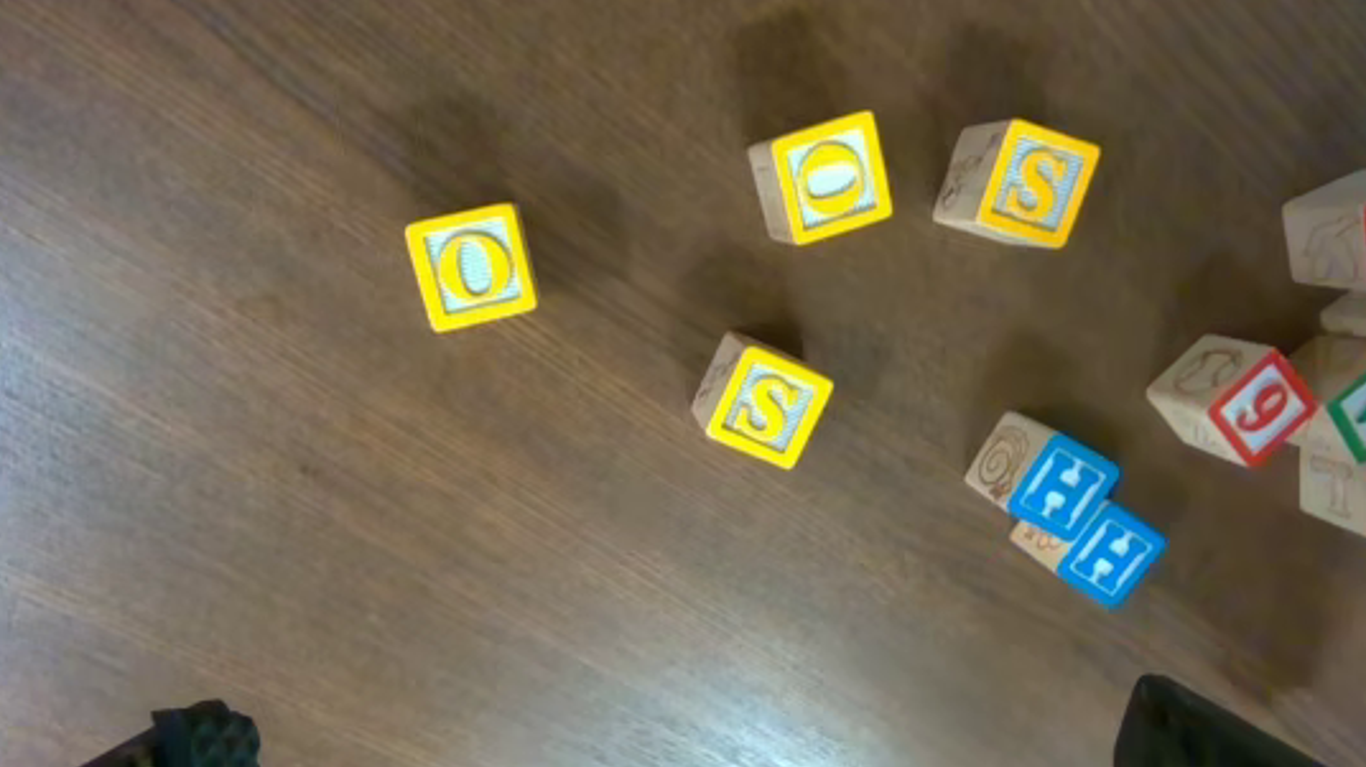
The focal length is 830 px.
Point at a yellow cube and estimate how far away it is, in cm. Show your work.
Location: (470, 258)
Opposite edges: (459, 216), (485, 322)
Span in pixels = sqrt((485 - 459)**2 + (322 - 216)**2) = 109 px
Actual span ~ 3.0 cm
Depth = focal length * actual span / span in pixels = 830 * 3.0 / 109 = 22.8 cm
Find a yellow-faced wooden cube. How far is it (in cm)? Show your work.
Location: (765, 396)
Opposite edges: (736, 447), (781, 356)
Span in pixels = sqrt((781 - 736)**2 + (447 - 356)**2) = 102 px
Actual span ~ 3.1 cm
Depth = focal length * actual span / span in pixels = 830 * 3.1 / 102 = 25.2 cm
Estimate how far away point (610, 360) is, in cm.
27.2
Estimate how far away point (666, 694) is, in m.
0.312
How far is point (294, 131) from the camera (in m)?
0.242
